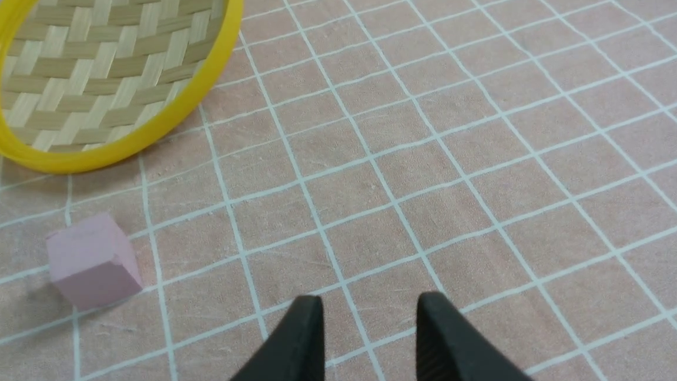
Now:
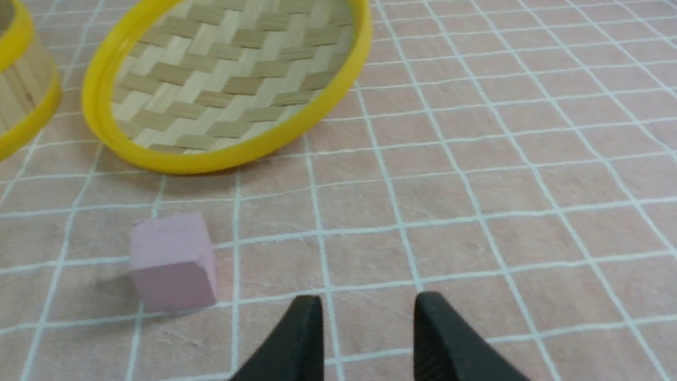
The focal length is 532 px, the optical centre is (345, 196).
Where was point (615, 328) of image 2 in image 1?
[485, 233]
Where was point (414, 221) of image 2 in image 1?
[312, 173]
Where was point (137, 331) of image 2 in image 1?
[76, 330]
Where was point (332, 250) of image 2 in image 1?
[241, 217]
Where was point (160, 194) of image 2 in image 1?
[69, 196]
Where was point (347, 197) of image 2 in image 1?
[247, 162]
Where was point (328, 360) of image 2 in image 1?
[250, 317]
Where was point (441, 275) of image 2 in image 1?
[340, 219]
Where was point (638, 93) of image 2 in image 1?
[505, 1]
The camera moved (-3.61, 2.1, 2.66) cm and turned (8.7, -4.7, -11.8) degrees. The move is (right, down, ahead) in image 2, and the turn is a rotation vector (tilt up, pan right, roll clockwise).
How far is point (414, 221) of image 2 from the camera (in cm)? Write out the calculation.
In image 1: (312, 173)
Lens distortion: small
Without the rotation = (312, 173) rotated by (-8.7, 4.7, 11.8) degrees = (352, 252)
Shift in x = 352 - 414 = -62 px
Pixels from centre = 352 - 345 = 7 px
Depth = (focal length * move right - pixels from centre * move ahead) / shift = (532 * (-3.61) - 7 * 2.66) / (-62) = (-1920.52 - 18.62) / (-62) = -1939.14 / (-62) = 31.3 cm
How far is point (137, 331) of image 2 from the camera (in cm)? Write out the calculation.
In image 1: (76, 330)
Lens distortion: small
Without the rotation = (76, 330) rotated by (-8.7, 4.7, 11.8) degrees = (89, 357)
Shift in x = 89 - 137 = -48 px
Pixels from centre = 89 - 345 = -256 px
Depth = (focal length * move right - pixels from centre * move ahead) / shift = (532 * (-3.61) - (-256) * 2.66) / (-48) = (-1920.52 - (-680.96)) / (-48) = -1239.56 / (-48) = 25.8 cm
